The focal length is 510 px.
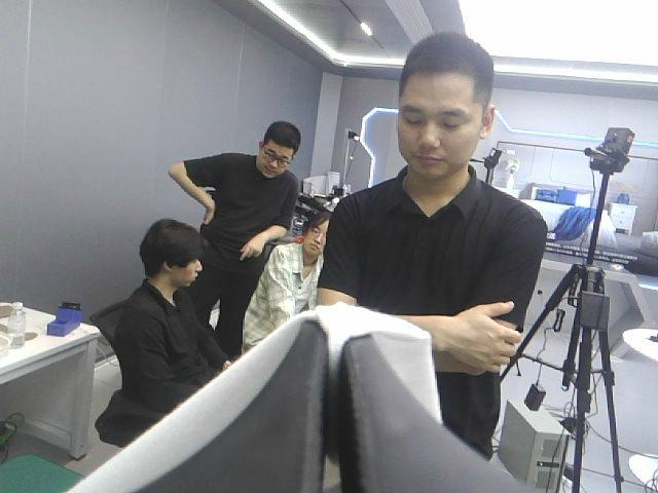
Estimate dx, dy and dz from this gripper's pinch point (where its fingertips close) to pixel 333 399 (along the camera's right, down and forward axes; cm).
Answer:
(0.0, 0.5, -1.6)

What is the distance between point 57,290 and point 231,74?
200.4 centimetres

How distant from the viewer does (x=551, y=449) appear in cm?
215.8

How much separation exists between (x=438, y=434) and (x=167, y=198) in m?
3.521

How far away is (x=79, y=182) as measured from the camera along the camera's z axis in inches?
109.01

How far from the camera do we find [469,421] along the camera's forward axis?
92.7cm

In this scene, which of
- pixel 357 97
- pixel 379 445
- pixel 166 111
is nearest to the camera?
pixel 379 445

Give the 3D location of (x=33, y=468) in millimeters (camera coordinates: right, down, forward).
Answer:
(-621, 520, 1078)

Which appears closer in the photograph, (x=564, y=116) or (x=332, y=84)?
(x=564, y=116)

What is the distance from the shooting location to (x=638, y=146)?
13.218 feet

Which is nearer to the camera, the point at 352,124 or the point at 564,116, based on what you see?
the point at 564,116

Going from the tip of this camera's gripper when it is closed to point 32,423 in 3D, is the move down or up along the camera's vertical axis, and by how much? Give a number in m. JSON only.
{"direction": "down", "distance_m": 0.905}

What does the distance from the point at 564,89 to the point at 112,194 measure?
355.8 centimetres

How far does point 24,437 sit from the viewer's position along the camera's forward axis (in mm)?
2424

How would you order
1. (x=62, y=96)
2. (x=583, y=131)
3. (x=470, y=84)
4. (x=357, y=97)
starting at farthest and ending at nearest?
(x=357, y=97), (x=583, y=131), (x=62, y=96), (x=470, y=84)

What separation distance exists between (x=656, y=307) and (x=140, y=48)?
3.625 metres

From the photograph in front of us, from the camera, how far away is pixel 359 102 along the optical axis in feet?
17.340

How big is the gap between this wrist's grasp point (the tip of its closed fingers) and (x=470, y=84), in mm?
687

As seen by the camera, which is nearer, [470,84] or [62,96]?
[470,84]

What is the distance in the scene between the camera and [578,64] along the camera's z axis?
4.057 meters

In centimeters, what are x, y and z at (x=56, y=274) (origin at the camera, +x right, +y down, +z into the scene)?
(-144.9, 27.8, 273.2)

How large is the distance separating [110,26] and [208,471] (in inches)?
125.29

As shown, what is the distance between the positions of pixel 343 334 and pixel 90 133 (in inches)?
118.94

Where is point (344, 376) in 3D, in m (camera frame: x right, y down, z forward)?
(0.003, 0.029, 0.096)

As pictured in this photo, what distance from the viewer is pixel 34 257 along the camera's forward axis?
8.534ft

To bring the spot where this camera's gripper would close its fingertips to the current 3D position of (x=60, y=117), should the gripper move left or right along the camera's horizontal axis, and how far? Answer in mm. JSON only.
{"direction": "left", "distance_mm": 1362}

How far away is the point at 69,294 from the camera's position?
283.5cm
